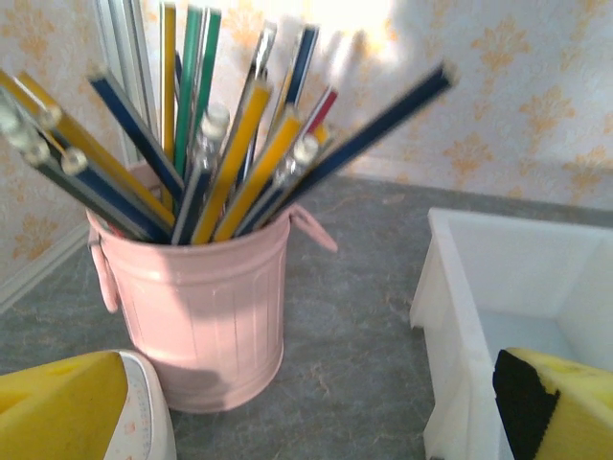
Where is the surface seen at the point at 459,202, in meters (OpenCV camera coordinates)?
(0.183, -0.033, 0.438)

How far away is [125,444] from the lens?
15.1cm

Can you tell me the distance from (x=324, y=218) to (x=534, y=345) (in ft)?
0.694

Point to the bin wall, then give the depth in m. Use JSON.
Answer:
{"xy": [460, 316], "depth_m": 0.173}

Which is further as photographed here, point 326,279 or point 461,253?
point 326,279

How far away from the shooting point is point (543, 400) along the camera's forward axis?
0.075m

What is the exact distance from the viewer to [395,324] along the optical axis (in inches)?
10.70

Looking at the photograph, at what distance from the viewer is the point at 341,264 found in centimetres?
32.8

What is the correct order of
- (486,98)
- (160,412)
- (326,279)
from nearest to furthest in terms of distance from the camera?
(160,412) < (326,279) < (486,98)

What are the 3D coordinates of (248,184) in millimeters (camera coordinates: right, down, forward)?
(-18, -16, 130)

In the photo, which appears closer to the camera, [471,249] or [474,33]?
[471,249]

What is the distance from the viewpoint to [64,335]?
247 millimetres

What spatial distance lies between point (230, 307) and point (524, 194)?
0.435 m

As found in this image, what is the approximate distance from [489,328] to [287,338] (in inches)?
5.71

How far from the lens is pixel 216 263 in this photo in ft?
0.506

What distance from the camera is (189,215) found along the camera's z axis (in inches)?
5.25

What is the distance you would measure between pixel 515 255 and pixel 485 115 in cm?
24.8

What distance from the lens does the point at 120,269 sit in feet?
0.522
